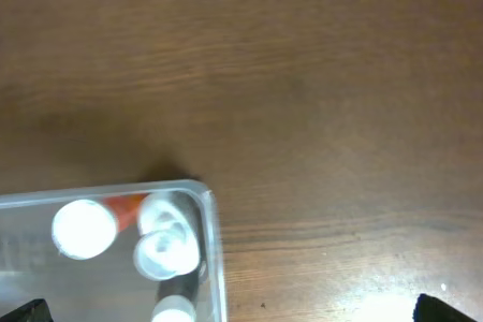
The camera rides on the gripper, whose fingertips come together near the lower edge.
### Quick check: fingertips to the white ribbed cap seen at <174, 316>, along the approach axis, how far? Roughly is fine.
about 11cm

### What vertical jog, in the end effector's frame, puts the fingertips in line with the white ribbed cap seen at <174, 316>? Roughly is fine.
11cm down

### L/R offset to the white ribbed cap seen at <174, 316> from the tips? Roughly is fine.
3cm to the left

